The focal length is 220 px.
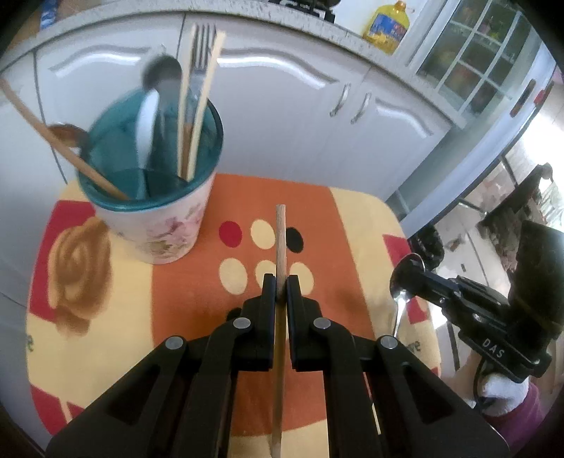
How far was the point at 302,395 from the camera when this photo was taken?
0.177 m

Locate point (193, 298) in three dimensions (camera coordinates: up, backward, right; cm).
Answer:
(-6.9, -20.1, -8.6)

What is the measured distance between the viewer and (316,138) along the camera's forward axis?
58.7cm

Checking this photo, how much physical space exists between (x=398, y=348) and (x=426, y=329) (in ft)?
1.036

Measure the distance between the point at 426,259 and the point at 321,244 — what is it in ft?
2.642

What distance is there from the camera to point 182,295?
0.651 feet

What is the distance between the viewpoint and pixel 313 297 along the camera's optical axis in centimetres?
24.6

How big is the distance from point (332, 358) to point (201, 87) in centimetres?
20.3

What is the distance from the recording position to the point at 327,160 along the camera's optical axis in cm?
66.9

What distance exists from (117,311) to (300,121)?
0.569m

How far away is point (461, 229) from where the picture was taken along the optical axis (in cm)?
140.0

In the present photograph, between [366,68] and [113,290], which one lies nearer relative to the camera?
[113,290]

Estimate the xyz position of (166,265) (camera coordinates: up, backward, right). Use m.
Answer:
(-0.038, -0.209, -0.120)

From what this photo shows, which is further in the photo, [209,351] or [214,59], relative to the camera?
[214,59]

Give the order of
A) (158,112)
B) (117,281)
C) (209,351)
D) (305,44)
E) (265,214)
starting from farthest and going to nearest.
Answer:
(305,44) → (265,214) → (117,281) → (158,112) → (209,351)

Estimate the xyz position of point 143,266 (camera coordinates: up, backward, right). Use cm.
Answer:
(-3.9, -19.8, -14.5)

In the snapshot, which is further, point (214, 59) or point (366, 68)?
point (366, 68)

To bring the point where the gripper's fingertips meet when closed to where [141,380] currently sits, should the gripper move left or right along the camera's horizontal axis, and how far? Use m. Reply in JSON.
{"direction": "left", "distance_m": 0.044}

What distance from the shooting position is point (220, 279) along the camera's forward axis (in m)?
0.222

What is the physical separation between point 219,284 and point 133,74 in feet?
1.668

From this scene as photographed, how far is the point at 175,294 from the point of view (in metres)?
0.197

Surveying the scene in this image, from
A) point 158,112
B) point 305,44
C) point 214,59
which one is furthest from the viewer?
point 305,44

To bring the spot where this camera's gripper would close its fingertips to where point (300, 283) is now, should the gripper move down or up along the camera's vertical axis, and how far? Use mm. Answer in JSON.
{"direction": "down", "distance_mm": 27}

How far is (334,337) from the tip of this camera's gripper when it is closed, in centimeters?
6.3

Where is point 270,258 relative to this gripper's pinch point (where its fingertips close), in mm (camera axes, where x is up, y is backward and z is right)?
(2, -126, -10)

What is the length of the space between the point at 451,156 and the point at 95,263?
41.28 inches

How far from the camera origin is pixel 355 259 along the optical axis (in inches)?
11.78
